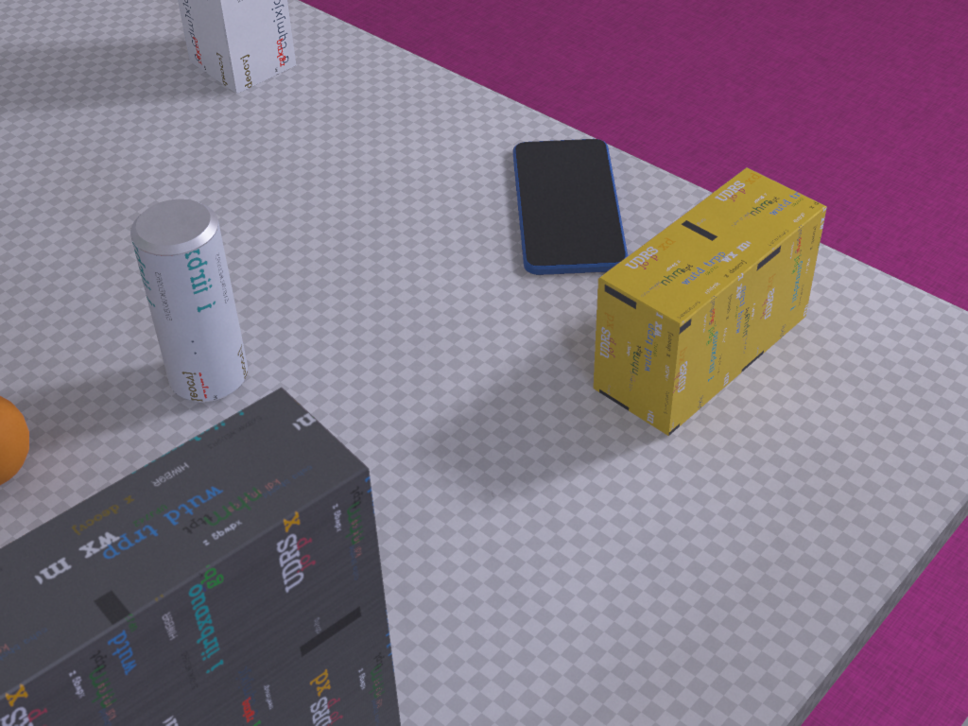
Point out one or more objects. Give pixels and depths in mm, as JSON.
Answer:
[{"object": "can", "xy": [190, 299], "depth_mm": 844}, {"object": "box", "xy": [705, 299], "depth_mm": 826}]

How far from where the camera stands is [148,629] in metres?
0.456

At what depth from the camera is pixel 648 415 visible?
88.2 centimetres

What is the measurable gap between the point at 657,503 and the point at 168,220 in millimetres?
344

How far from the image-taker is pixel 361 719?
585 millimetres

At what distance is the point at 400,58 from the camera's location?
1209 millimetres

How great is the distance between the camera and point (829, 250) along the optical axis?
3.304ft

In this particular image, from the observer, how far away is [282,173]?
109.1 cm

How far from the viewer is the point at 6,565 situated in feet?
1.517

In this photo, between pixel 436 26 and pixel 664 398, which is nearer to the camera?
pixel 664 398

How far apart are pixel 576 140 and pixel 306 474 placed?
66.3 centimetres

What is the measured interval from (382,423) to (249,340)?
4.95 inches

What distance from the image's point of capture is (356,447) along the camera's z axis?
87.9 centimetres

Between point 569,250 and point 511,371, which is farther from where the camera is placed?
point 569,250

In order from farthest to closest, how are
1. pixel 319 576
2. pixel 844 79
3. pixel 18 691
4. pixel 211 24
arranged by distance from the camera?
pixel 844 79 → pixel 211 24 → pixel 319 576 → pixel 18 691

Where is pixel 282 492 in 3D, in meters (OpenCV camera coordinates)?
(-0.071, 0.046, 0.482)

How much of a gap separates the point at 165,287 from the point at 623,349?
0.935ft

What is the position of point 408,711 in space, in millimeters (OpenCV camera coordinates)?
(-41, 188, 741)
